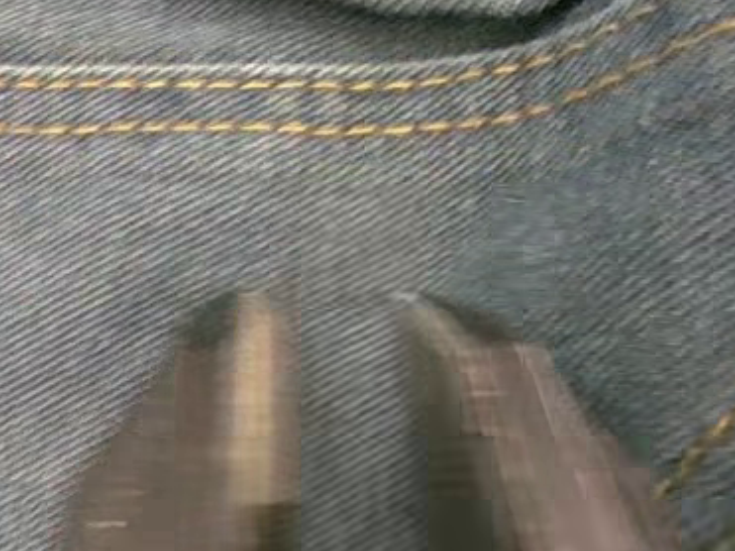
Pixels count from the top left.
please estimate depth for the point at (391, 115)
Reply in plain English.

The camera sees the point at (391, 115) at a depth of 9.8 centimetres.

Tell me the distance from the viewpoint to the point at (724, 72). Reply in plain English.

The camera sees the point at (724, 72) at a depth of 8.7 centimetres.

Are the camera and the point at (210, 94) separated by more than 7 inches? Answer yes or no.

no

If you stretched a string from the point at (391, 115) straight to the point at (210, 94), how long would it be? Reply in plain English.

The distance of the point at (391, 115) from the point at (210, 94) is about 2.6 centimetres.

